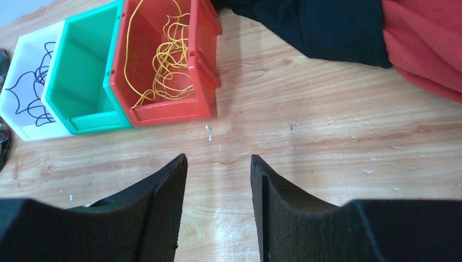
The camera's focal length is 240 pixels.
does the gripper need to shift left to line up with the green bin seen at column 80, row 98 yes
what's the side-to-side gap from the fingers to the white bin seen at column 32, row 121
Give it in m. left: 0.335m
What forward distance along the approach axis separates the fingertips from the white bin seen at column 32, row 121, in m? 0.189m
How far do the fingertips need to slide left or right to match up with the red bin seen at column 162, row 110, in m? left: 0.078m
How much do the fingers need to go left or right to get in line with the black garment seen at column 332, row 28, in m? right: 0.111m
